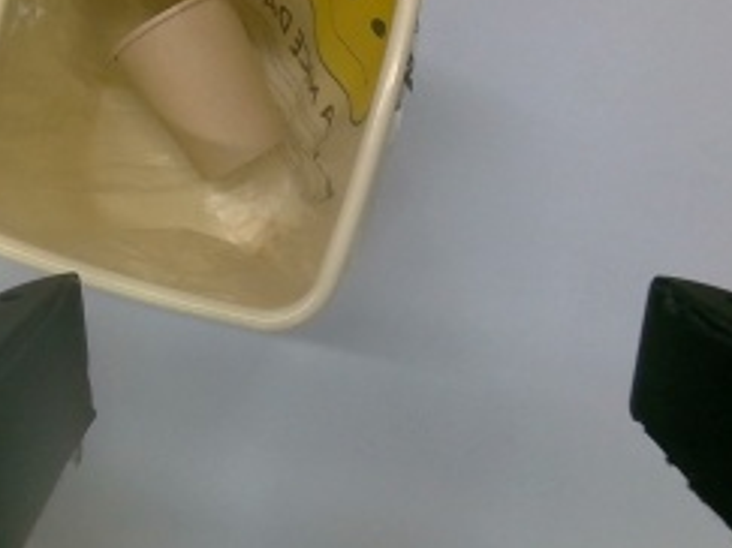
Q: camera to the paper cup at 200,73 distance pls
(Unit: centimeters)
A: 31
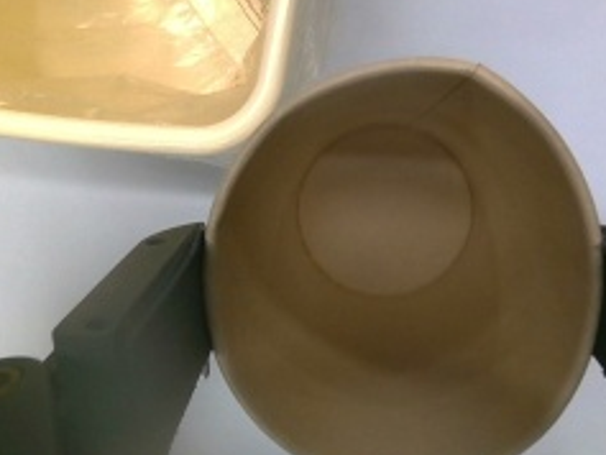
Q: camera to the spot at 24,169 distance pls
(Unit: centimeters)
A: 33
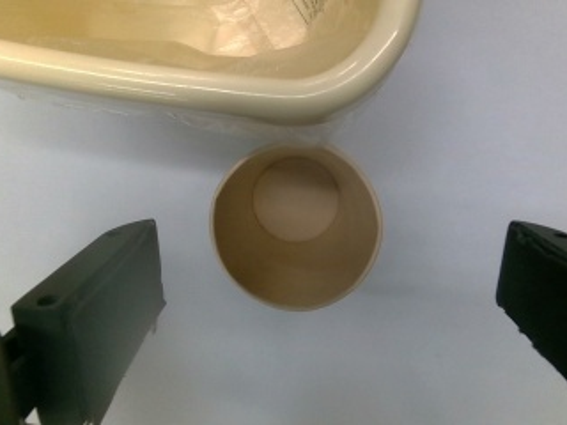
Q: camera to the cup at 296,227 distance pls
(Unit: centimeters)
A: 24
